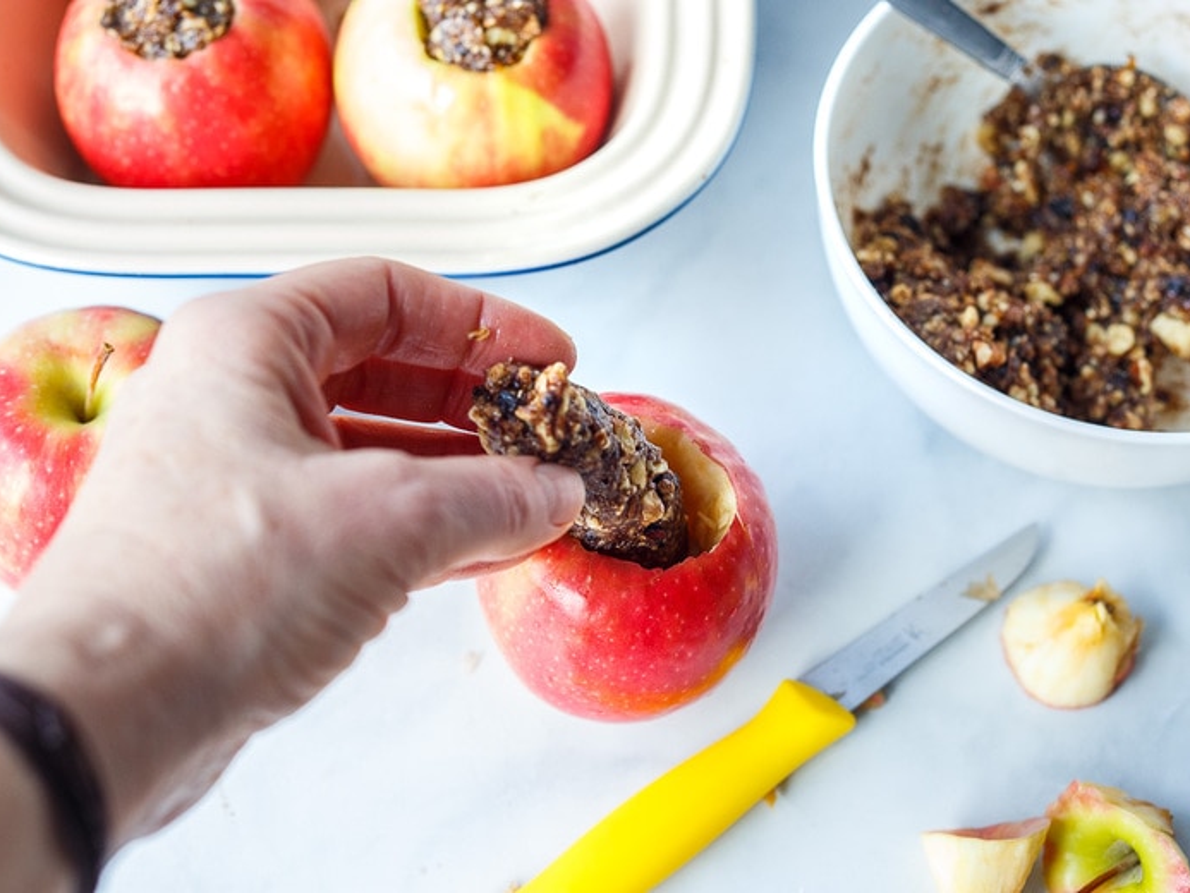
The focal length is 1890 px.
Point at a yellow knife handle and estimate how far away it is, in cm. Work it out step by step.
Pixel: (698, 797)
Endpoints: (522, 890), (835, 701)
Apparent size = √((835 − 522)² + (890 − 701)²) = 366 px
Physical size ≈ 9.4 cm
Distance from the camera = focal length × physical size ÷ apparent size = 1890 × 9.4 ÷ 366 = 48.5 cm
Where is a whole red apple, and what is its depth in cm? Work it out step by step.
Pixel: (639, 607)
Endpoints: (543, 696), (756, 476)
Apparent size = √((756 − 543)² + (696 − 476)²) = 306 px
Physical size ≈ 7.4 cm
Distance from the camera = focal length × physical size ÷ apparent size = 1890 × 7.4 ÷ 306 = 45.7 cm
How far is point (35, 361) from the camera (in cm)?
48.4
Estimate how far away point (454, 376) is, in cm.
45.0
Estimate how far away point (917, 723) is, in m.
0.510
